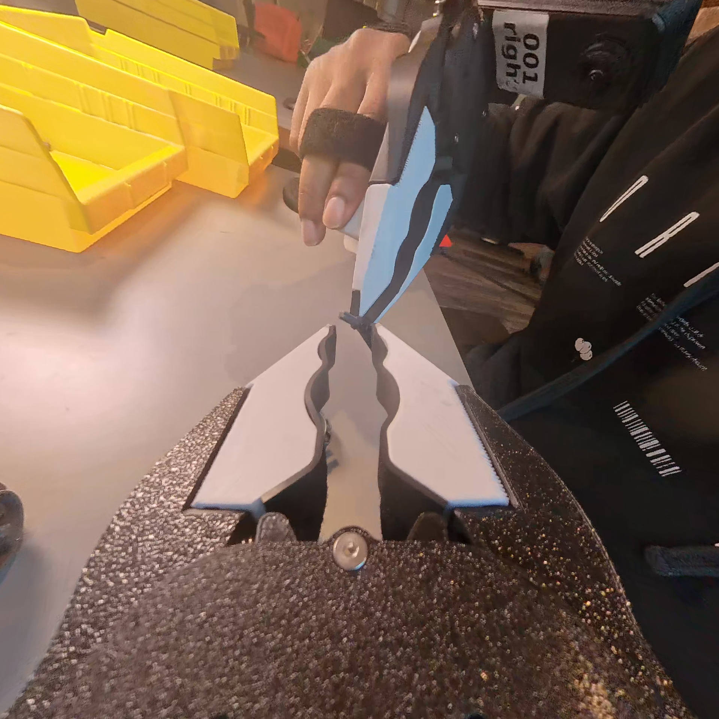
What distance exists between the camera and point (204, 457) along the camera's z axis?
0.239 feet

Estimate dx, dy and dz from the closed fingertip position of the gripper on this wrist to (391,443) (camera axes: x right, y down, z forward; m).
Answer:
(0.008, 0.036, -0.076)

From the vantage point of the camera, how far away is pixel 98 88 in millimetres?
326

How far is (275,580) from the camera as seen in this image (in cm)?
4.8

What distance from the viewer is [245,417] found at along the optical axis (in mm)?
84

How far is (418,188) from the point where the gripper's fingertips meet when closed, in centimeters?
7.8

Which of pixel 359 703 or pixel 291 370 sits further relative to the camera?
pixel 291 370

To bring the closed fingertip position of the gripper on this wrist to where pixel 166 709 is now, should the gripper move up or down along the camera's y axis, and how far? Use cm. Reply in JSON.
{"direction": "down", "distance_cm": 5.7}

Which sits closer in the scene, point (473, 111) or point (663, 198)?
point (473, 111)

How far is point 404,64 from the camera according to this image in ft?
0.43

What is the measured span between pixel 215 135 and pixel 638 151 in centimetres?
42.4

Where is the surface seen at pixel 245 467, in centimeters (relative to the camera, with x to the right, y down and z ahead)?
(-2.7, 2.5, 7.0)

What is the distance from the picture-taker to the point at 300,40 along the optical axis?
102.04 inches

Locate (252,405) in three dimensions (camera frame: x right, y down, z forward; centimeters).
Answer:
(-3.1, 1.3, 8.8)

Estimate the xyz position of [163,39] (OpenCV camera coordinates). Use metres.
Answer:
(-0.435, -0.708, 0.667)

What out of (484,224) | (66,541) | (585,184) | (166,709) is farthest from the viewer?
(484,224)

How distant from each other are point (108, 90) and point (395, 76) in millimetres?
387

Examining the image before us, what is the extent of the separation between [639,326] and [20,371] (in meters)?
0.38

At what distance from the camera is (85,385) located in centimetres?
18.6

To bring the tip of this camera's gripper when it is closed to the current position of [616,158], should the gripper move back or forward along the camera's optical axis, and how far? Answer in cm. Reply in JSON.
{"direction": "forward", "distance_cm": 9.2}

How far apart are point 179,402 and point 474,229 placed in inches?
15.16

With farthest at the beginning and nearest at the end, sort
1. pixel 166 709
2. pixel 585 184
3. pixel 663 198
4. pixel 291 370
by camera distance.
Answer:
pixel 585 184 > pixel 663 198 > pixel 291 370 > pixel 166 709

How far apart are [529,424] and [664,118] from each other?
24.0cm

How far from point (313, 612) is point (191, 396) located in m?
0.19

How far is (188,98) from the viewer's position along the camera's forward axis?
336 millimetres

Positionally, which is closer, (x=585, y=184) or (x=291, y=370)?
(x=291, y=370)

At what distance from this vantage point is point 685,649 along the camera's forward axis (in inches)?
5.62
